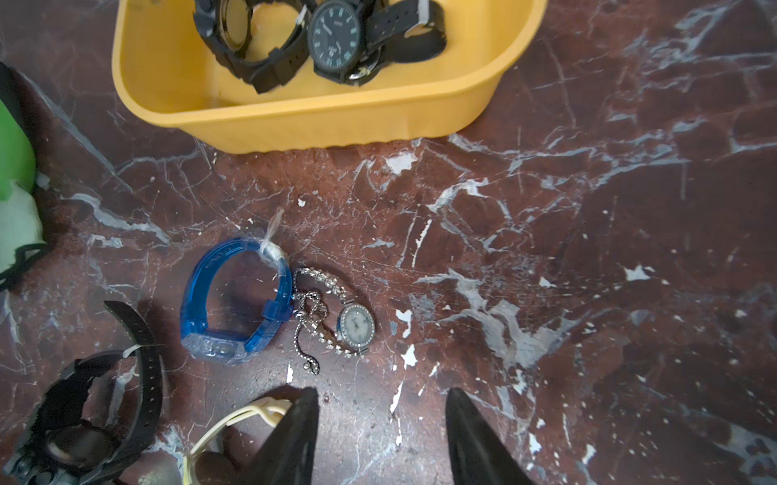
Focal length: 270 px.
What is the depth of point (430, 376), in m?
0.173
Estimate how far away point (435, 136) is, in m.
0.185
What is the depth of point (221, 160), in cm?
22.2
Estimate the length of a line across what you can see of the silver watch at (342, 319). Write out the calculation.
Actual size ~ 5.4 cm
Edge pixels: (297, 321), (374, 318)
Apparent size = sqrt((374 - 297)**2 + (321 - 318)**2) = 77 px
